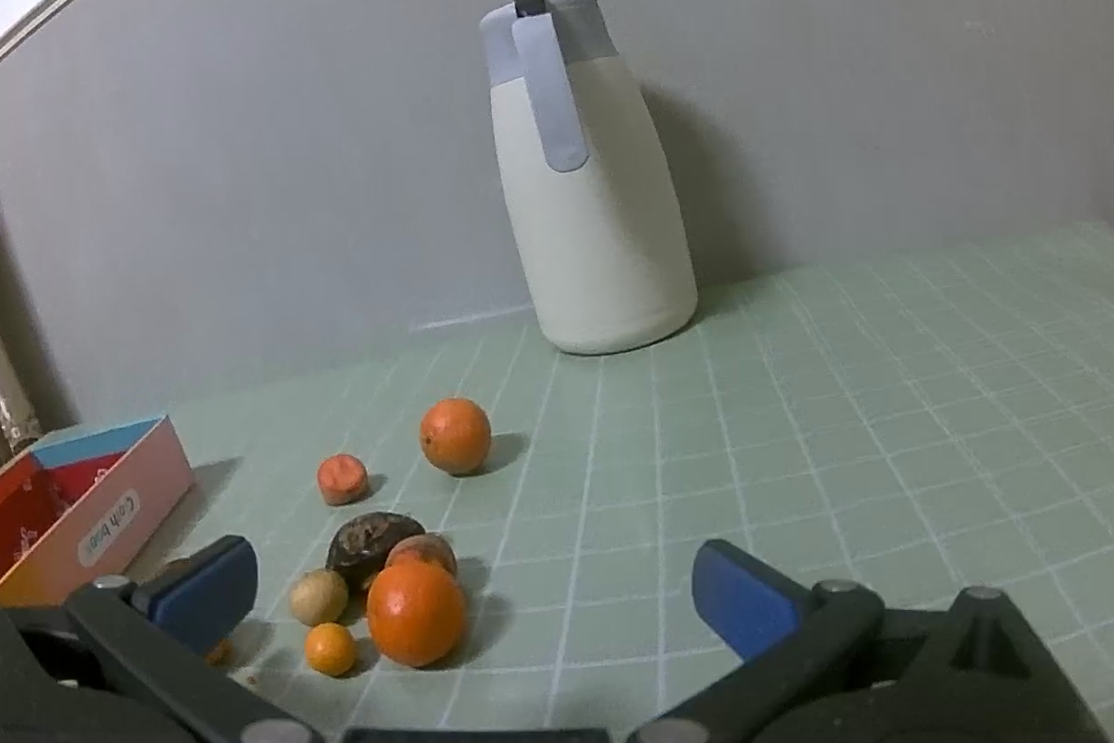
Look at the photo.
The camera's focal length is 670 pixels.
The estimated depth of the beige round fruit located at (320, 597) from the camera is 0.28 m.
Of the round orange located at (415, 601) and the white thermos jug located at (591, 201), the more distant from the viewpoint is the white thermos jug.
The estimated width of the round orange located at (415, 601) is 0.04 m.
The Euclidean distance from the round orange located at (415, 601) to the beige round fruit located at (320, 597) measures 0.06 m.
